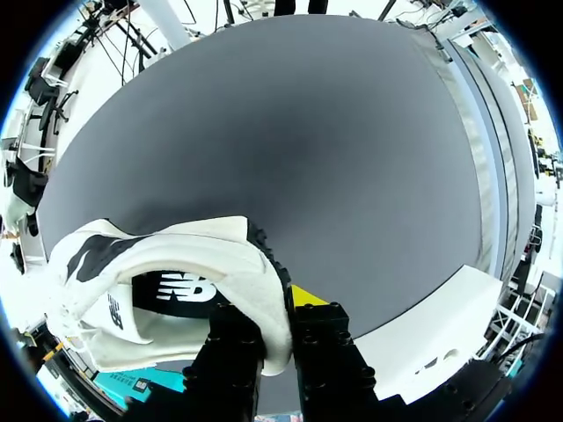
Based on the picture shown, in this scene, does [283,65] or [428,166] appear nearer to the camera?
[283,65]

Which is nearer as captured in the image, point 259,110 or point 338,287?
point 259,110

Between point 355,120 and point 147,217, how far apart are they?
1.235ft

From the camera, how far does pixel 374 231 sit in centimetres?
26.6

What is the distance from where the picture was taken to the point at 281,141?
251 millimetres

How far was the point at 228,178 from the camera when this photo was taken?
25.4cm

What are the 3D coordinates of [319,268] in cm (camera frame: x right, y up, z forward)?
(6.1, -8.0, 26.9)

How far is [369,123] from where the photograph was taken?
0.250 meters

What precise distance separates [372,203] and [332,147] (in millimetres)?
106

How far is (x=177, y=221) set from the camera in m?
0.258

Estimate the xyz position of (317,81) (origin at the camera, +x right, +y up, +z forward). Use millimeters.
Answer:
(61, 220, 241)

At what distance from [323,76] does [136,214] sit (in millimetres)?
397

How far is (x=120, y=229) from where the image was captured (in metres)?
0.257

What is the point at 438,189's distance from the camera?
0.859ft

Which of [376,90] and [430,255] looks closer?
[376,90]

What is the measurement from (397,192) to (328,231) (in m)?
0.137

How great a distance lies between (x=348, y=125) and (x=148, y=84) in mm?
389

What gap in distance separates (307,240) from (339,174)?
4.21 inches

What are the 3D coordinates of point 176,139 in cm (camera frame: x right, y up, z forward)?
(-16.5, 12.2, 24.5)

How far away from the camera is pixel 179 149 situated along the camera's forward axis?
0.811 ft

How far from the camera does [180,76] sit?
0.231m
